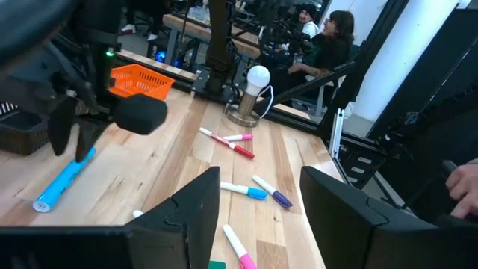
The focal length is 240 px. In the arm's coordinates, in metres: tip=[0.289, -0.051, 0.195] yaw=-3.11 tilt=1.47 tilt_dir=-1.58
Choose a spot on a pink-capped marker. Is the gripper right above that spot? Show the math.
Pink-capped marker: at (240, 247)
Where the gripper would land: below the image
Error right in the image: about 0.050 m
Error up in the image: about 0.127 m
Image right, in the arm's axes = (cos(yaw), sin(yaw)) = (cos(-3.11), sin(-3.11)) = (-1.000, -0.032)
Image up, in the arm's axes = (-sin(yaw), cos(yaw)) = (0.032, -1.000)
Move = error right * image right + error up * image up = 0.050 * (-1.000, -0.032) + 0.127 * (0.032, -1.000) = (-0.046, -0.129) m
Goal = tip + move = (0.289, -0.051) + (-0.046, -0.129) = (0.243, -0.180) m
Distance to move = sqrt((-0.046)^2 + (-0.129)^2) = 0.137 m
Lined up (within 0.02 m)? 0.137 >= 0.02, so no
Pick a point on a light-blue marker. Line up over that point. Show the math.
Light-blue marker: at (47, 200)
Where the gripper would land: below the image
Error right in the image: about -0.184 m
Error up in the image: about 0.124 m
Image right, in the arm's axes = (cos(yaw), sin(yaw)) = (cos(-3.11), sin(-3.11)) = (-1.000, -0.032)
Image up, in the arm's axes = (-sin(yaw), cos(yaw)) = (0.032, -1.000)
Move = error right * image right + error up * image up = -0.184 * (-1.000, -0.032) + 0.124 * (0.032, -1.000) = (0.188, -0.118) m
Goal = tip + move = (0.289, -0.051) + (0.188, -0.118) = (0.477, -0.169) m
Distance to move = sqrt(0.188^2 + (-0.118)^2) = 0.222 m
Lined up before moving (within 0.02 m)? 0.222 >= 0.02, so no
